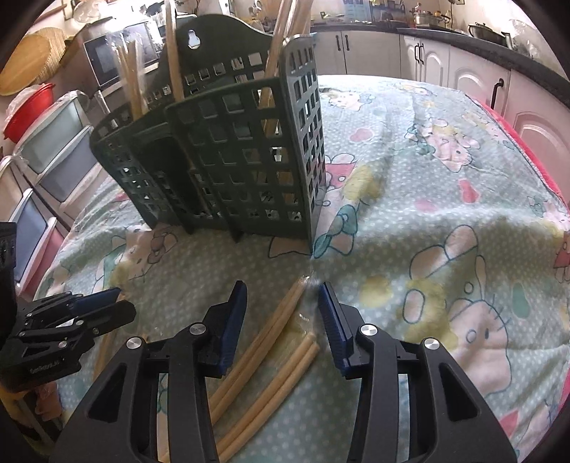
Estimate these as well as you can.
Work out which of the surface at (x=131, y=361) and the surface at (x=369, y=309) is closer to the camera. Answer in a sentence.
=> Of the surface at (x=131, y=361) and the surface at (x=369, y=309), the lower depth value goes to the surface at (x=131, y=361).
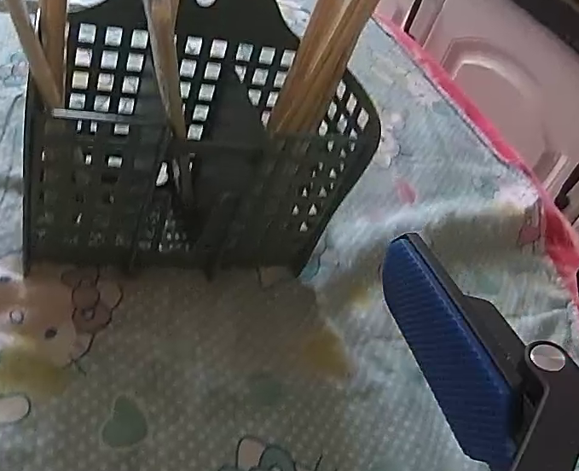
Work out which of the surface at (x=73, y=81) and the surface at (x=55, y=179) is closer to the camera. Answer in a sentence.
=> Of the surface at (x=73, y=81) and the surface at (x=55, y=179), the lower depth value goes to the surface at (x=55, y=179).
